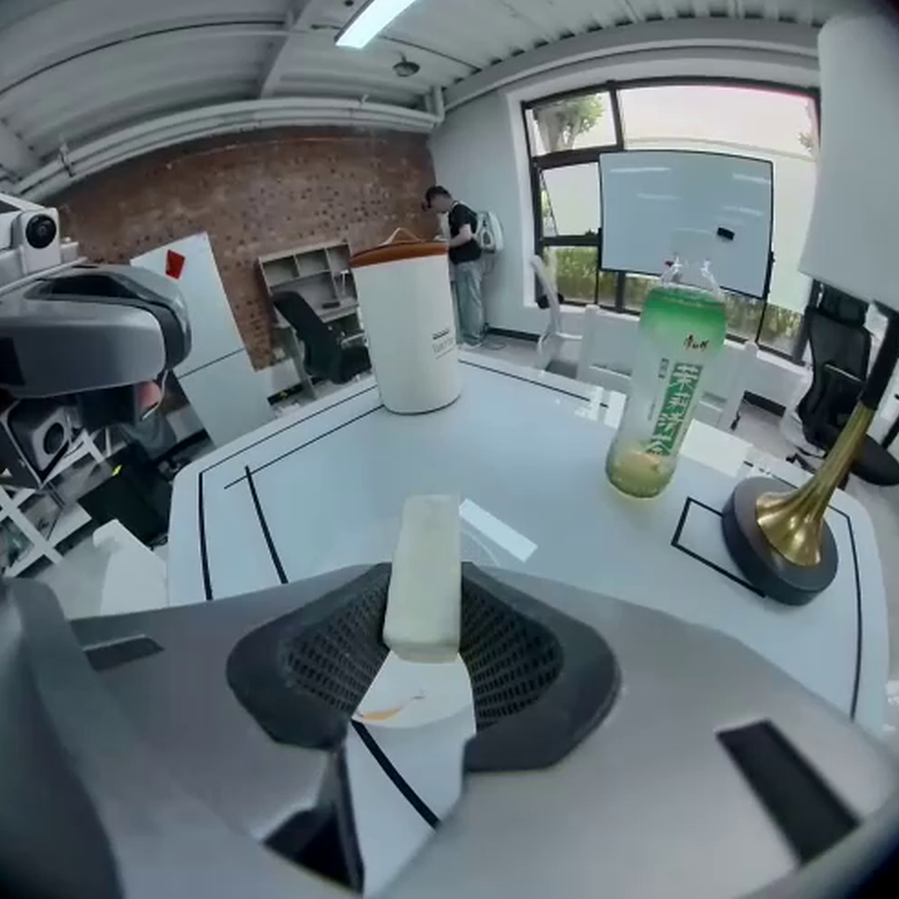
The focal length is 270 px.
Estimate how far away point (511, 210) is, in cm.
236.5
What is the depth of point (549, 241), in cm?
246.9
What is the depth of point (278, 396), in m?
2.610
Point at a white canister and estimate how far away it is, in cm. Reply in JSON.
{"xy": [403, 281], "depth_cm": 29.5}
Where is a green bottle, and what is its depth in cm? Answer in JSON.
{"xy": [666, 391], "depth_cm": 15.9}
